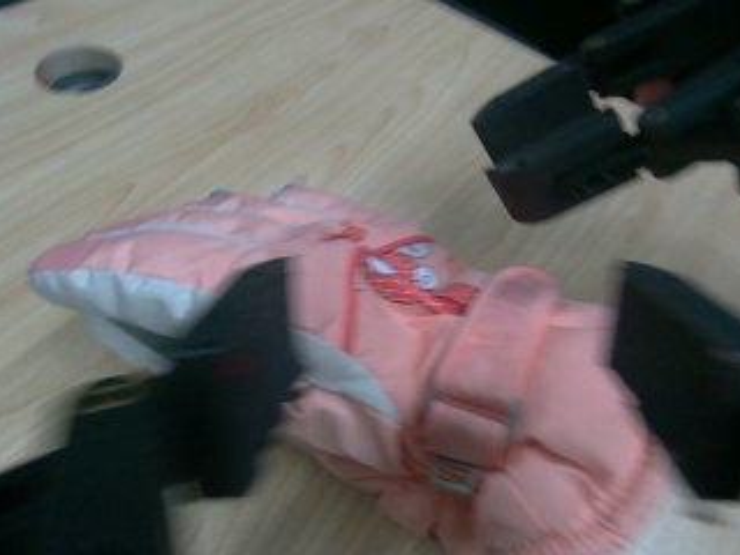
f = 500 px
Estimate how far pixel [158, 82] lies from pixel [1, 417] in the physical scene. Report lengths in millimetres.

About 218 millimetres.

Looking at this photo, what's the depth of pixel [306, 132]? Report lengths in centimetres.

Approximately 31.6 centimetres.

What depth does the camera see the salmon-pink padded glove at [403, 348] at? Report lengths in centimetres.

Somewhere near 15.8 centimetres.

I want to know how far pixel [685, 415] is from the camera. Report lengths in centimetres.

About 7.1 centimetres from the camera.

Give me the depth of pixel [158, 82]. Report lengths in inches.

13.0 inches or so.

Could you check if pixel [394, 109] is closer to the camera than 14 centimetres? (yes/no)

No.

